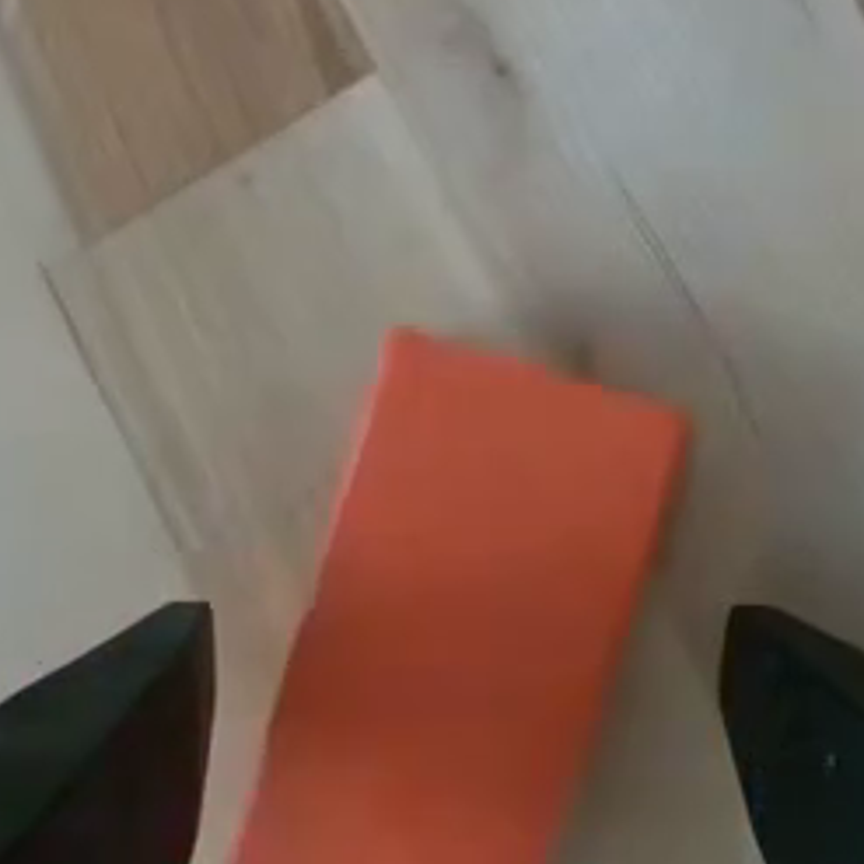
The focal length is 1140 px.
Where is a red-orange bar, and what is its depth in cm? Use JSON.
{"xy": [459, 683], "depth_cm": 10.3}
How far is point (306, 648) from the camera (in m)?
0.106
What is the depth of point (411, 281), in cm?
11.8
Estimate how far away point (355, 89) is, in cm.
11.9
